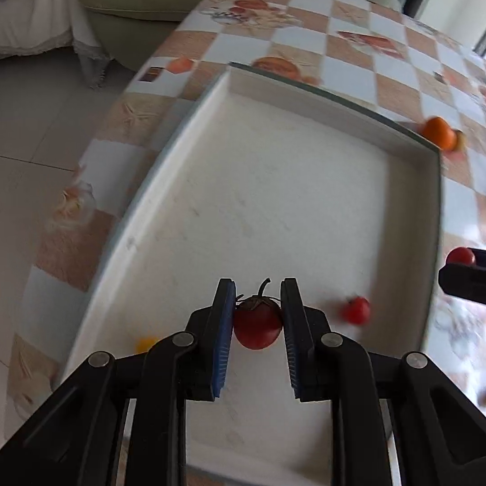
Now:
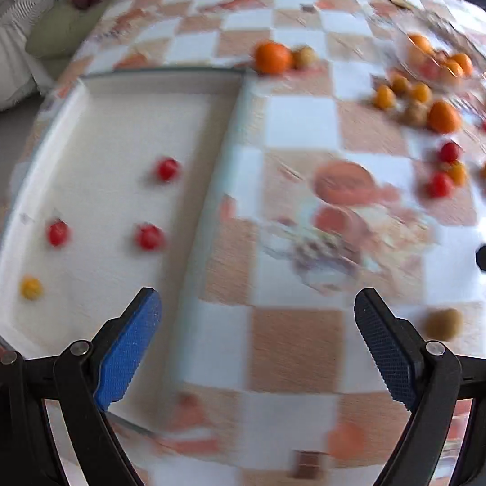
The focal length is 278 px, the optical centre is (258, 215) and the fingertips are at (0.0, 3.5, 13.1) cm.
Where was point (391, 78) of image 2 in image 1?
out of view
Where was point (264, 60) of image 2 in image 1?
[439, 134]
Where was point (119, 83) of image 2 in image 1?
[274, 90]
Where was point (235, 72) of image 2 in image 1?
[414, 138]
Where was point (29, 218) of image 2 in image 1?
[134, 240]
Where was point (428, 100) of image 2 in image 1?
out of view
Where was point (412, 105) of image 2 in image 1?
out of view
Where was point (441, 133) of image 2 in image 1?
out of view
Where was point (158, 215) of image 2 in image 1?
[352, 280]
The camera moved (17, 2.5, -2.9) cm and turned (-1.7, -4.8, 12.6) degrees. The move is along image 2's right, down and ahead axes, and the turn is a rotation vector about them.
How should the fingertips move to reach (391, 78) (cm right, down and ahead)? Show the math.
Match in image 1: out of view, so can't triangulate
Depth: about 23.4 cm
Right of the camera: about 13.6 cm
Down from the camera: about -13.9 cm
From the fingertips = (right, down, depth) - fingertips = (13.6, -13.9, 23.4) - (0.0, 3.5, 13.1) = (13.6, -17.4, 10.3) cm
If I closed now, would that point be between the fingertips? no
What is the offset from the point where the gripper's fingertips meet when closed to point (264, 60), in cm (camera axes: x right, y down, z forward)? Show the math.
Match in image 1: (439, 134)
Lens distortion: too large to triangulate
Depth: about 23.8 cm
Right of the camera: about 0.6 cm
Down from the camera: about -14.9 cm
From the fingertips = (right, down, depth) - fingertips = (0.6, -14.9, 23.8) - (0.0, 3.5, 13.1) = (0.6, -18.4, 10.7) cm
If I closed now, would that point be between the fingertips? no
